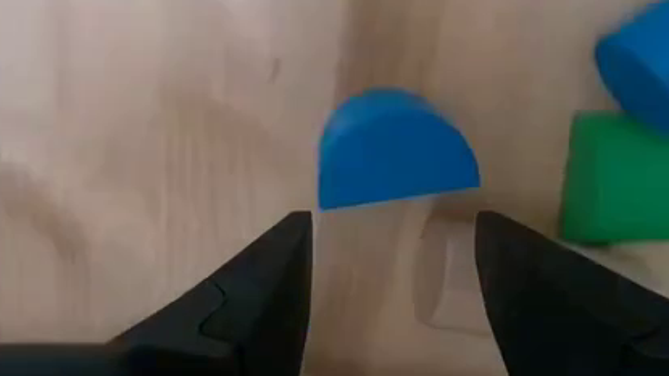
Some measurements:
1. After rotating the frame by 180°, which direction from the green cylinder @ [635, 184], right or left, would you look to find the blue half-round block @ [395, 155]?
right
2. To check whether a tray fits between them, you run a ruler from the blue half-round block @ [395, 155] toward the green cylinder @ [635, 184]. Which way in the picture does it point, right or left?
right
